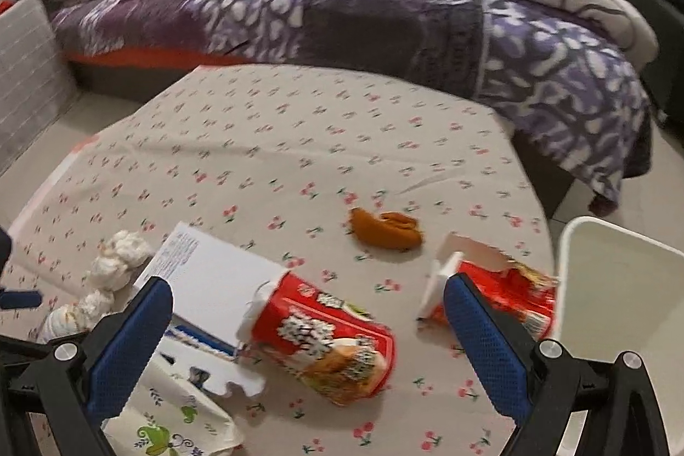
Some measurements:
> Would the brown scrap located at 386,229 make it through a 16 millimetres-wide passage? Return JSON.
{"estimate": false}
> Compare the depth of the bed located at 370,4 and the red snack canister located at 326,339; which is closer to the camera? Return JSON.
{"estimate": "red snack canister"}
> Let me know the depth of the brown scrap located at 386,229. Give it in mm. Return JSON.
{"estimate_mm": 255}
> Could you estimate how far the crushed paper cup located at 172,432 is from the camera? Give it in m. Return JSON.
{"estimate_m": 0.151}
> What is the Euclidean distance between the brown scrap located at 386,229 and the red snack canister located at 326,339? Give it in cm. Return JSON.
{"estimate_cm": 11.2}
